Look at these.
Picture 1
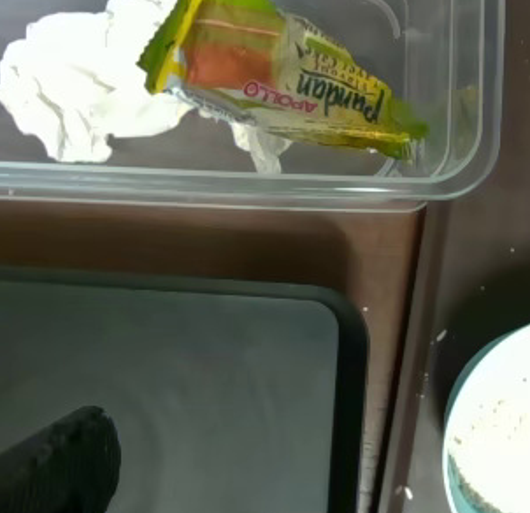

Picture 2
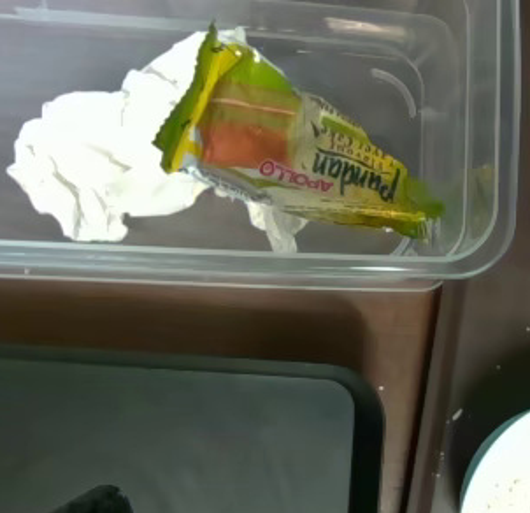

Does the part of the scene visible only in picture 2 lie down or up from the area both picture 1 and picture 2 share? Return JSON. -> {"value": "up"}
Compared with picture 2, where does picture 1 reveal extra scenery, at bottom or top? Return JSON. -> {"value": "bottom"}
